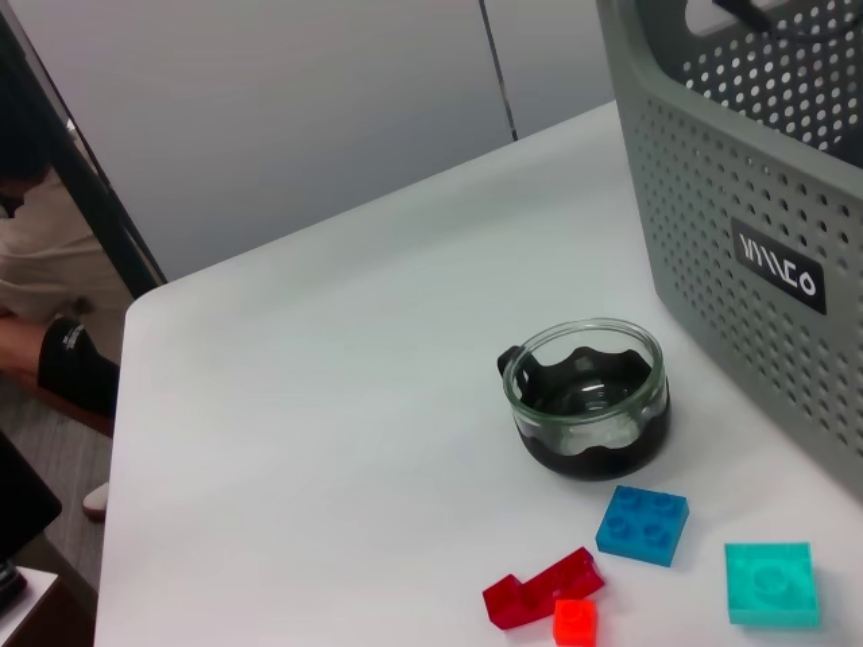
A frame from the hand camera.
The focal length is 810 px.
With 12 o'clock as straight ahead, which is closer to the direction of the small red block at (x=573, y=613) for a viewer in front of the camera looking back at it: 3 o'clock or 9 o'clock? 9 o'clock
Is the small red block at (x=573, y=613) neither left of the centre nor in the exact middle of the photo? yes
Hit the teal block at (x=771, y=576) sideways toward the farthest side edge of the frame. Which way is that, left or right? left
A vertical line starts at the photo's centre and slides sideways. To reach a side edge without ever crossing the blue block at (x=642, y=525), which way should it slide, left or right? left
